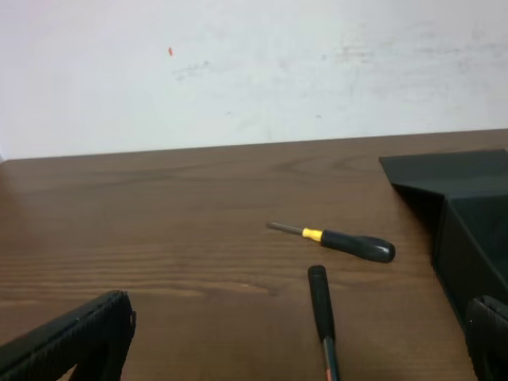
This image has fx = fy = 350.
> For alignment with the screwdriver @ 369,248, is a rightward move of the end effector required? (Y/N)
Y
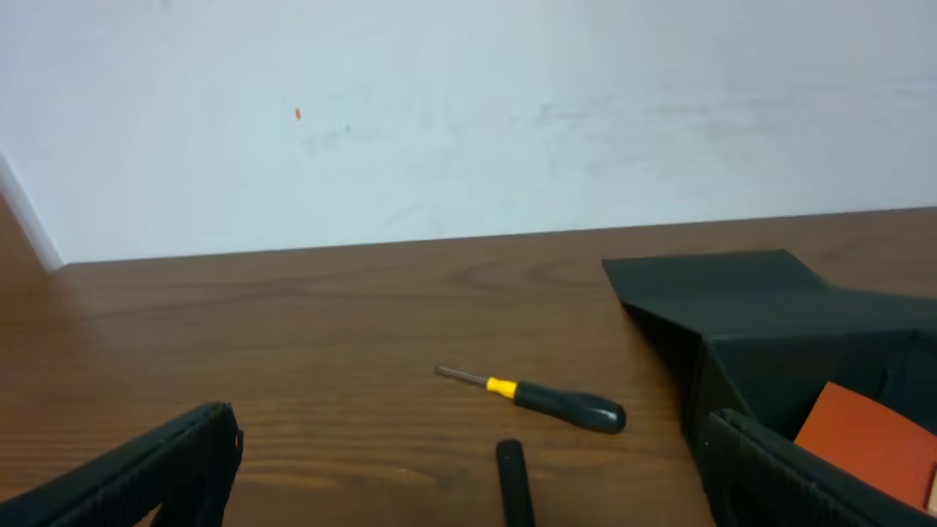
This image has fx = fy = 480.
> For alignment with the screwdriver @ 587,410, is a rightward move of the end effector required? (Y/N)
Y
